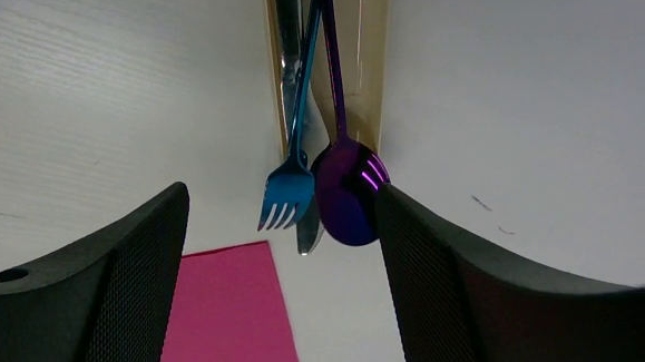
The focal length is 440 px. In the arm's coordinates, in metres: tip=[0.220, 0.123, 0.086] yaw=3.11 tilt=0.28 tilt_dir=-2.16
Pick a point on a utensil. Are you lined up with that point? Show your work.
Utensil: at (309, 228)
Going straight down, the gripper lands at: (256, 85)
Error right in the image ≈ 0.022 m
Error up in the image ≈ -0.074 m
Image right, in the arm's axes = (cos(yaw), sin(yaw)) = (cos(3.11), sin(3.11)) = (-1.000, 0.032)
Image up, in the arm's axes = (-sin(yaw), cos(yaw)) = (-0.032, -1.000)
Move = error right × image right + error up × image up = 0.022 × (-1.000, 0.032) + (-0.074) × (-0.032, -1.000) = (-0.020, 0.075) m
Goal = tip + move = (0.220, 0.123) + (-0.020, 0.075) = (0.200, 0.198) m
Length of the move = √((-0.020)² + 0.075²) = 0.078 m
Lined up (within 0.02 m)? 0.078 ≥ 0.02, so no
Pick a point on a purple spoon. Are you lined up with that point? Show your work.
Purple spoon: at (349, 170)
Going straight down, the gripper lands at: (256, 85)
Error right in the image ≈ 0.038 m
Error up in the image ≈ -0.029 m
Image right, in the arm's axes = (cos(yaw), sin(yaw)) = (cos(3.11), sin(3.11)) = (-1.000, 0.032)
Image up, in the arm's axes = (-sin(yaw), cos(yaw)) = (-0.032, -1.000)
Move = error right × image right + error up × image up = 0.038 × (-1.000, 0.032) + (-0.029) × (-0.032, -1.000) = (-0.037, 0.030) m
Goal = tip + move = (0.220, 0.123) + (-0.037, 0.030) = (0.183, 0.153) m
Length of the move = √((-0.037)² + 0.030²) = 0.048 m
Lined up (within 0.02 m)? 0.048 ≥ 0.02, so no
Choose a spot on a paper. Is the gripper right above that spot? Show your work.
Paper: at (230, 338)
Going straight down, the gripper lands at: (256, 85)
Error right in the image ≈ -0.031 m
Error up in the image ≈ -0.225 m
Image right, in the arm's axes = (cos(yaw), sin(yaw)) = (cos(3.11), sin(3.11)) = (-1.000, 0.032)
Image up, in the arm's axes = (-sin(yaw), cos(yaw)) = (-0.032, -1.000)
Move = error right × image right + error up × image up = -0.031 × (-1.000, 0.032) + (-0.225) × (-0.032, -1.000) = (0.038, 0.224) m
Goal = tip + move = (0.220, 0.123) + (0.038, 0.224) = (0.258, 0.347) m
Length of the move = √(0.038² + 0.224²) = 0.227 m
Lined up (within 0.02 m)? 0.227 ≥ 0.02, so no
